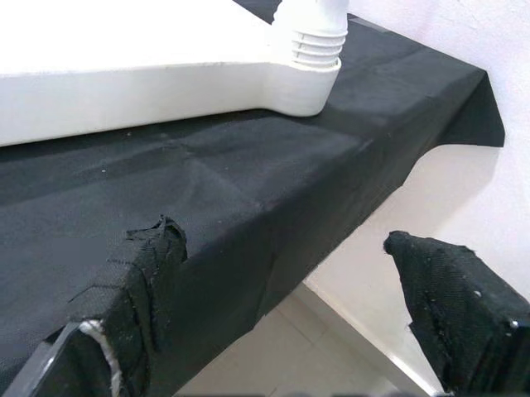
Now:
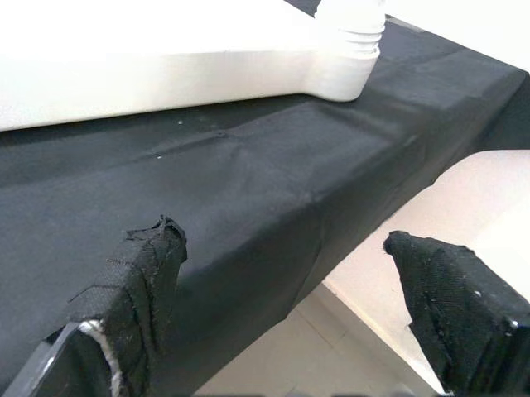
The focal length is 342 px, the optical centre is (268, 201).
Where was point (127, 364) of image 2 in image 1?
on the gripper
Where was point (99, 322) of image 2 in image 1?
on the gripper
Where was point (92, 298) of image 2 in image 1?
on the gripper
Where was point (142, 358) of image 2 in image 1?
on the gripper
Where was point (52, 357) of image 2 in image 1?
on the gripper
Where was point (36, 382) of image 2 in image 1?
on the gripper
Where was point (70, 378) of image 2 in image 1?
on the gripper
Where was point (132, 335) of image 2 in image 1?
on the gripper
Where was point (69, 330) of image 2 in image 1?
on the gripper
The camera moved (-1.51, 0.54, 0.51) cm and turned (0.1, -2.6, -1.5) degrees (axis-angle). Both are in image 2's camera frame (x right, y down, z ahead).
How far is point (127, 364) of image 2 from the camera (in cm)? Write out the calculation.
Same point in image 1: it moves with the camera, so can't triangulate
Estimated depth ≈ 7.0 cm
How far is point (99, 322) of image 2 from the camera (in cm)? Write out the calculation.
Same point in image 1: it moves with the camera, so can't triangulate
Estimated depth ≈ 6.1 cm
